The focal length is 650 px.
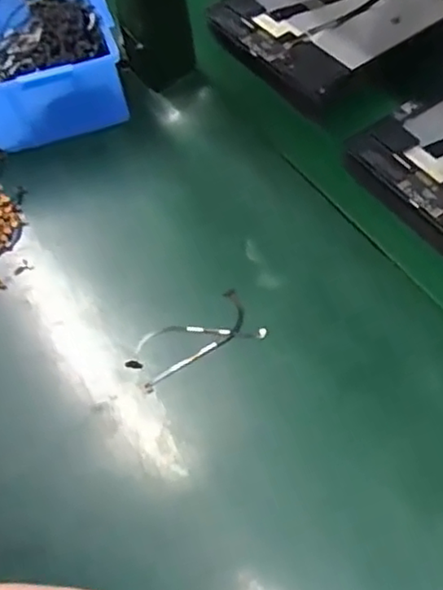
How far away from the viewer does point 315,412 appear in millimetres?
433

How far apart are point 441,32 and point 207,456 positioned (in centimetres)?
40.5

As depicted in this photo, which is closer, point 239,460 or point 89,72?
point 239,460

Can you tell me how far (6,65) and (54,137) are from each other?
63mm

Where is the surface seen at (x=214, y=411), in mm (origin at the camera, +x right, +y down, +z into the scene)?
(-4, 78, 436)

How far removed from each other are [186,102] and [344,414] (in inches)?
11.07

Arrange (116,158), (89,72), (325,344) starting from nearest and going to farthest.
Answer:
(325,344)
(89,72)
(116,158)

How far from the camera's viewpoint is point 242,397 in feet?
1.421

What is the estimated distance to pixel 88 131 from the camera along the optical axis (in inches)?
21.13

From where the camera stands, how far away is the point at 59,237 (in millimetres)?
499

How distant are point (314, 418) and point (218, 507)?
89 millimetres

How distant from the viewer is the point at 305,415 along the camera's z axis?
0.434 metres

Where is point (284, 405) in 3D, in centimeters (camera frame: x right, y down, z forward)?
(4.3, 7.4, 43.4)

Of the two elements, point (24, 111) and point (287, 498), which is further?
point (24, 111)

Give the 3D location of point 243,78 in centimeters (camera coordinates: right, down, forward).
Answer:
(1.9, -17.8, 53.8)

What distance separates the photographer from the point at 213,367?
0.425m

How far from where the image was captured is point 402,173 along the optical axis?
1.465ft

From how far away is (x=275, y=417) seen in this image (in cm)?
43.5

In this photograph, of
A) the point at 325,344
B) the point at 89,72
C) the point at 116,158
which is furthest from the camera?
the point at 116,158

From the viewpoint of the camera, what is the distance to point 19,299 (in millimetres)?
447

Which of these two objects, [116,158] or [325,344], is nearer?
[325,344]

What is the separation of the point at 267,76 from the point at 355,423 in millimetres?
284

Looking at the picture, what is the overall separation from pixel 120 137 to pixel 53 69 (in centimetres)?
7.9
